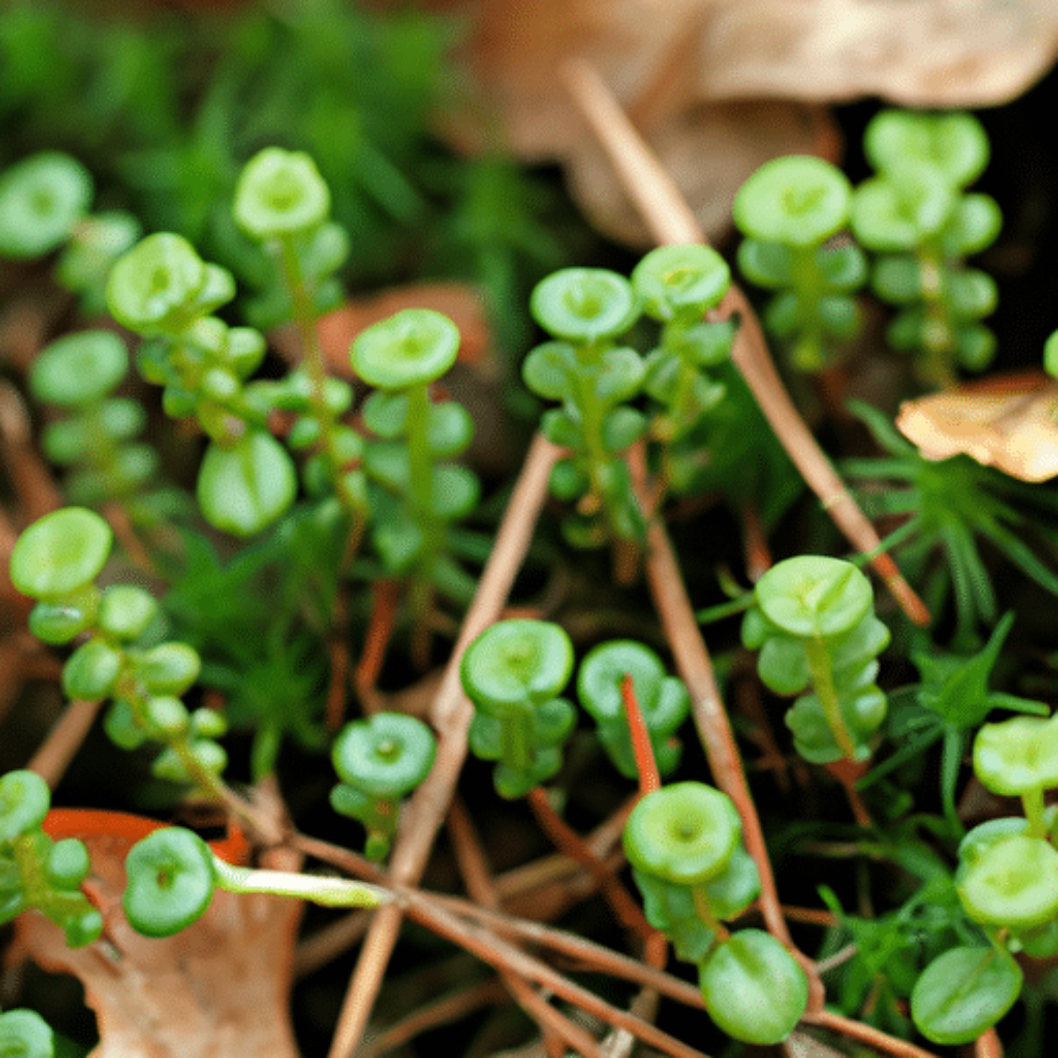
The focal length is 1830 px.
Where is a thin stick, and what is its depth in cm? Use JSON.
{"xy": [747, 337], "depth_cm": 14.3}
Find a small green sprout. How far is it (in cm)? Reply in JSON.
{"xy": [416, 449], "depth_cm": 13.1}
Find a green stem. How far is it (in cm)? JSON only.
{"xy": [317, 372], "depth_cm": 13.4}
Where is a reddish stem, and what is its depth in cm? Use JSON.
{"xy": [639, 738], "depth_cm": 12.2}
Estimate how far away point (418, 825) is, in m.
0.13
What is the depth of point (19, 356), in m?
0.16
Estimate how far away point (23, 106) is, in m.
0.17
